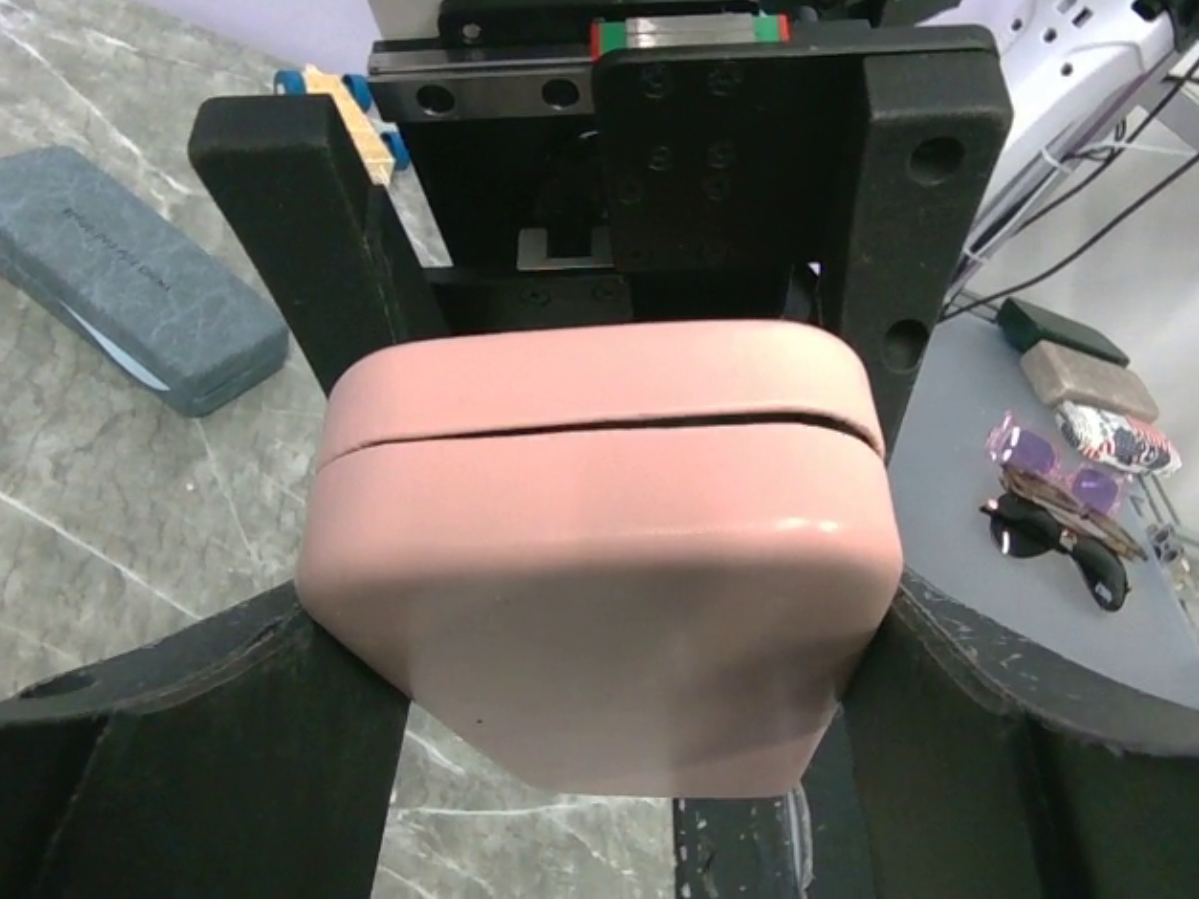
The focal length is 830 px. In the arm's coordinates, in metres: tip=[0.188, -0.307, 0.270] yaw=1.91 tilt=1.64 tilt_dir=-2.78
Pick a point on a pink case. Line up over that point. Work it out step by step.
Pink case: pixel (599, 559)
Where the gripper would land: below the image
Offset right in the image ~ -0.020 m
Offset up in the image ~ -0.038 m (measured parallel to the ground, though from here the point appears above the landing spot)
Image right, in the arm's axes = (cos(yaw), sin(yaw)) = (cos(1.91), sin(1.91)) = (-0.333, 0.943)
Image up, in the arm's axes = (-sin(yaw), cos(yaw)) = (-0.943, -0.333)
Move = offset right * image right + offset up * image up = -0.020 * (-0.333, 0.943) + (-0.038) * (-0.943, -0.333) = (0.042, -0.006) m
Goal = tip + move = (0.188, -0.307) + (0.042, -0.006) = (0.230, -0.313) m
Distance to move = sqrt(0.042**2 + (-0.006)**2) = 0.042 m
Lined up before the move (within 0.02 m)? 0.042 >= 0.02, so no
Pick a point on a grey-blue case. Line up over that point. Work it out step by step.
Grey-blue case: pixel (46, 219)
Where the gripper would land: below the image
Offset right in the image ~ -0.234 m
Offset up in the image ~ 0.262 m
Image right, in the arm's axes = (cos(yaw), sin(yaw)) = (cos(1.91), sin(1.91)) = (-0.333, 0.943)
Image up, in the arm's axes = (-sin(yaw), cos(yaw)) = (-0.943, -0.333)
Move = offset right * image right + offset up * image up = -0.234 * (-0.333, 0.943) + 0.262 * (-0.943, -0.333) = (-0.169, -0.308) m
Goal = tip + move = (0.188, -0.307) + (-0.169, -0.308) = (0.019, -0.615) m
Distance to move = sqrt((-0.169)**2 + (-0.308)**2) = 0.351 m
Lined up before the move (within 0.02 m)? 0.351 >= 0.02, so no
